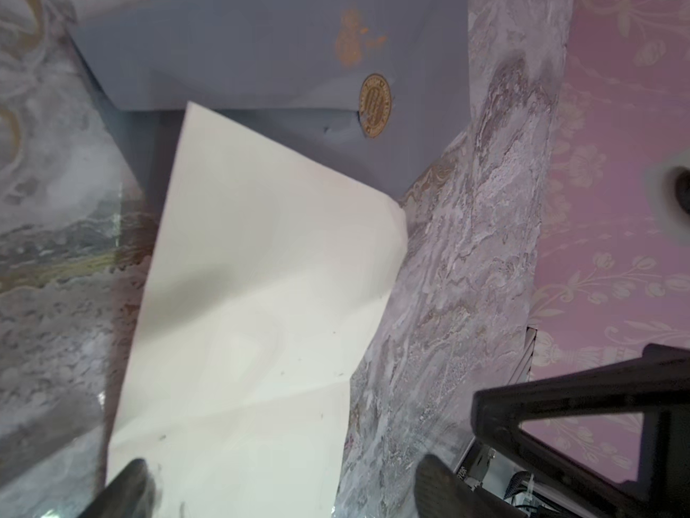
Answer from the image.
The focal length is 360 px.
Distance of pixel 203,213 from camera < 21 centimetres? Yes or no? yes
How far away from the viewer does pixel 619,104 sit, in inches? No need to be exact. 19 inches
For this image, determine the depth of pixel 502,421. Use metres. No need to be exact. 0.15 metres
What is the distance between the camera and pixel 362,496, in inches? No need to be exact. 10 inches
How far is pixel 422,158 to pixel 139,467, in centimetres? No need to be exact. 20 centimetres
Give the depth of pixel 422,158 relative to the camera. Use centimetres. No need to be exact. 22 centimetres
